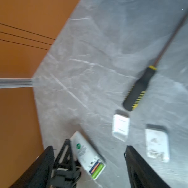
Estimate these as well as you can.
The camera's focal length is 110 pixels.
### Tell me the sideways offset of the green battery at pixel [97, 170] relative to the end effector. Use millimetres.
Right by 28 millimetres

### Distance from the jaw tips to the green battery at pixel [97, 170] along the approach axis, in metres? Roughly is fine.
About 0.11 metres

